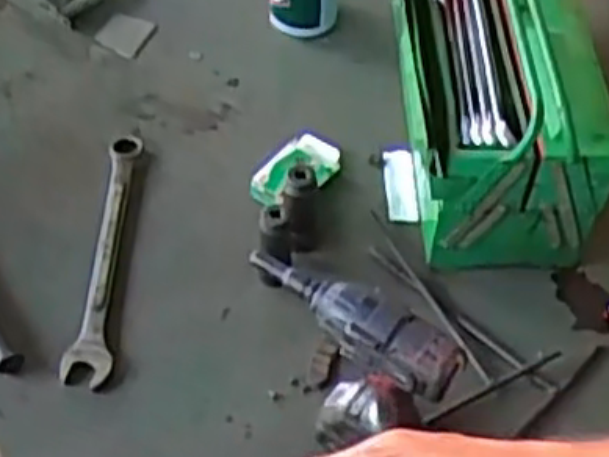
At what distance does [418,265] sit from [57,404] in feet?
1.58

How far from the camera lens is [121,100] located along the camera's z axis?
4.772 feet

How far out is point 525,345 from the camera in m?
1.26

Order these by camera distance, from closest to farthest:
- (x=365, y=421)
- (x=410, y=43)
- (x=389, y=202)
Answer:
(x=365, y=421)
(x=410, y=43)
(x=389, y=202)

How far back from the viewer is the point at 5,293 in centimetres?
127.6

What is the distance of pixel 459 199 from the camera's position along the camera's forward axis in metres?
1.23

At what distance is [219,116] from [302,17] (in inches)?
7.53

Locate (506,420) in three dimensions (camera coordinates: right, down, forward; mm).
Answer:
(236, 224, 1216)

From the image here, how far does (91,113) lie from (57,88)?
89 mm

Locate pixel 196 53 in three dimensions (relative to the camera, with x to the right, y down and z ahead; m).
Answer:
(-0.158, -0.256, 1.512)

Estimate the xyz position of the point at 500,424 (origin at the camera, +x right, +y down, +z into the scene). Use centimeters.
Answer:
(22.8, 22.9, 121.3)

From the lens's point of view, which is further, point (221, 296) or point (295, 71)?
point (295, 71)

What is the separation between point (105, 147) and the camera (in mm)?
1401

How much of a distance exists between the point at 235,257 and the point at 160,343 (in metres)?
0.16

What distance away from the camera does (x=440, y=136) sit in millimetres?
1183

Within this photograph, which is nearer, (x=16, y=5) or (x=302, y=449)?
(x=302, y=449)

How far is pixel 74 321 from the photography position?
4.114 ft

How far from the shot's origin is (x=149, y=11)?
156.6 cm

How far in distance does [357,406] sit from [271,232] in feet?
0.77

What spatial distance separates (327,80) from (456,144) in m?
0.38

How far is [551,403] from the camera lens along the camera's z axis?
4.020 ft

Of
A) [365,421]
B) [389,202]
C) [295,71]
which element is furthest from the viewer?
[295,71]
